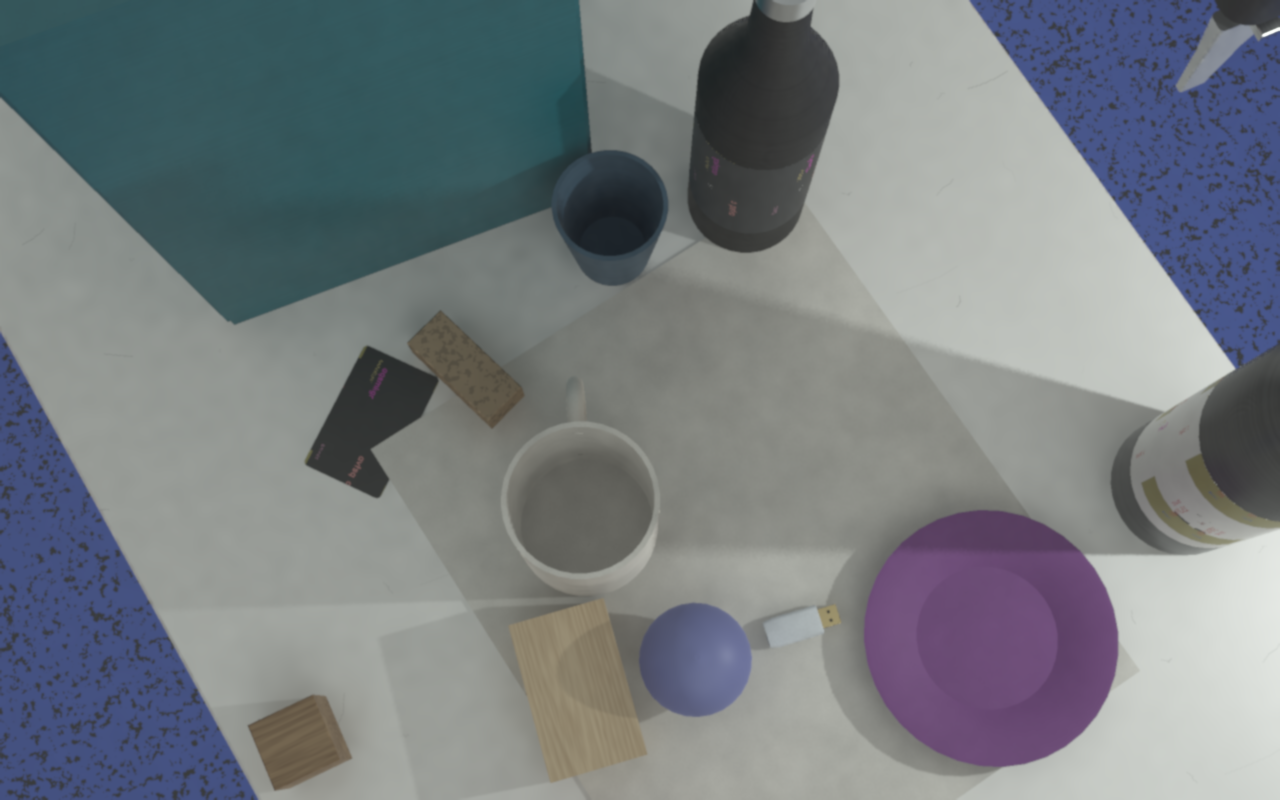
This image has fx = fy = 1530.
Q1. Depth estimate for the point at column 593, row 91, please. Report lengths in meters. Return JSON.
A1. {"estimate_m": 1.016}

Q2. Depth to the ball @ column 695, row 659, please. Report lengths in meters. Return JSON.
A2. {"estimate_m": 0.870}

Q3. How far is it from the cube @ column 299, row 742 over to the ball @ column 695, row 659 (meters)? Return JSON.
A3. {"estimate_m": 0.235}

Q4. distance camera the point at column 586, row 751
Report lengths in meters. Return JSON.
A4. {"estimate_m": 0.892}

